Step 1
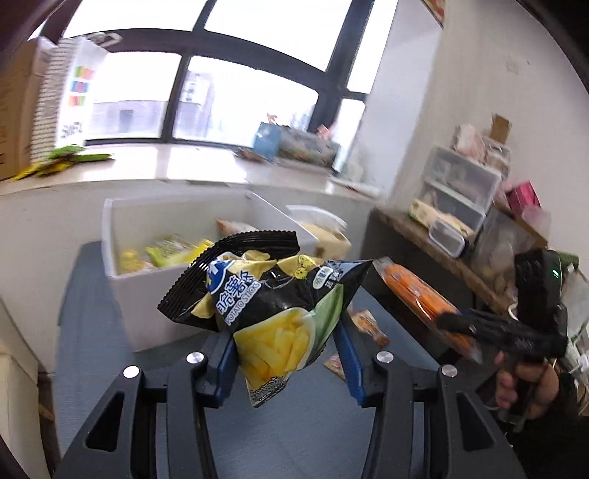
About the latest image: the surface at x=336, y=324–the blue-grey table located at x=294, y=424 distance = 183mm
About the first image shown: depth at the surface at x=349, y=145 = 941mm
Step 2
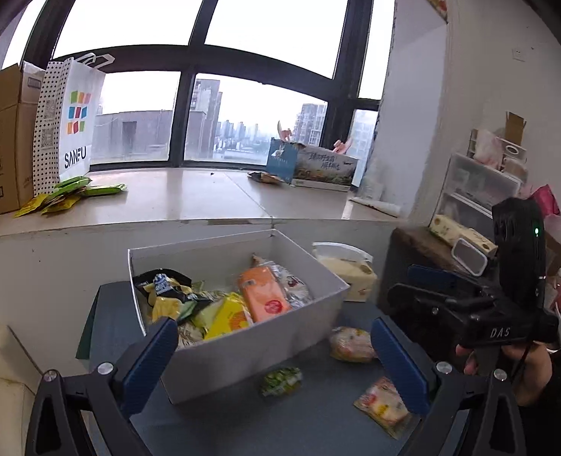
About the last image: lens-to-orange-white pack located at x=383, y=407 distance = 237mm
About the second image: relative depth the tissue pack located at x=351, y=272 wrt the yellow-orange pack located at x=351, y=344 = 120mm
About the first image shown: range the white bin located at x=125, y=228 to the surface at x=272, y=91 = 933mm
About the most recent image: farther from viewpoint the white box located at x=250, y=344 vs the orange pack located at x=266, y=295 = the orange pack
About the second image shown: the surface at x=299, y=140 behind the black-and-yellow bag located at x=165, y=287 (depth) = 815mm
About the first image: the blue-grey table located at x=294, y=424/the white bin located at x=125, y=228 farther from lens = the white bin
